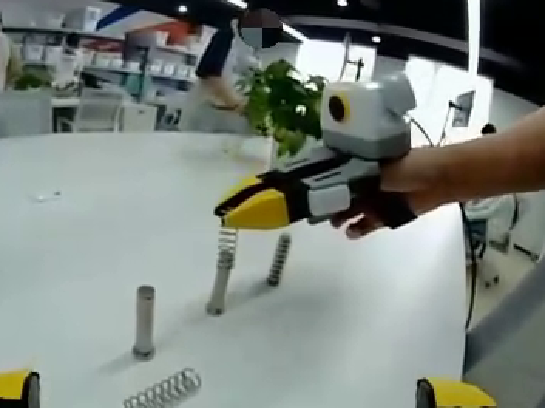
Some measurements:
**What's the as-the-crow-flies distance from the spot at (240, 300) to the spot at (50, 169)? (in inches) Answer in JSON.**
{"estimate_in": 20.5}

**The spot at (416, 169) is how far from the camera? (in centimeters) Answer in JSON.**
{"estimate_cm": 26.8}

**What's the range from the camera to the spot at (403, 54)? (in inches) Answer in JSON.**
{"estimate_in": 182.8}

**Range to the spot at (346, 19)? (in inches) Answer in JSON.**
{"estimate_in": 180.5}

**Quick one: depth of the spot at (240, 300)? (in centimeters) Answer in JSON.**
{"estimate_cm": 30.0}

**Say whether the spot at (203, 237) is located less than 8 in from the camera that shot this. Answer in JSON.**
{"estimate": false}

